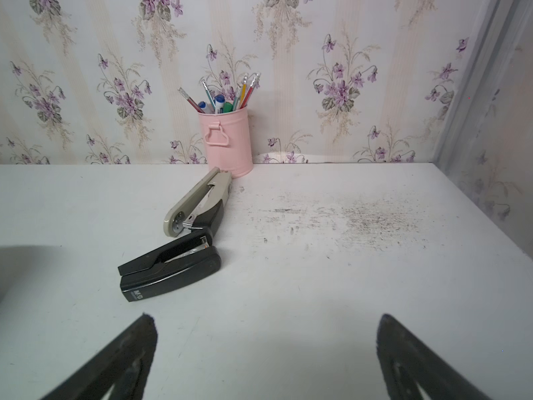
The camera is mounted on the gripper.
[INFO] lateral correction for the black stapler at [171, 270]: Left.
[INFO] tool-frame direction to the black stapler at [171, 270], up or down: Down.
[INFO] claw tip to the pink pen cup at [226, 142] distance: 13.9in.
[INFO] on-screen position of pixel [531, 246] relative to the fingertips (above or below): Above.
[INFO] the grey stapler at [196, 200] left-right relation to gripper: Left.
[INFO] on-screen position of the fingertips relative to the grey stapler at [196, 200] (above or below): Below.
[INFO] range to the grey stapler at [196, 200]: 13.0in.
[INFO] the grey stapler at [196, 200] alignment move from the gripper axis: Left by 3.7in and down by 2.4in.
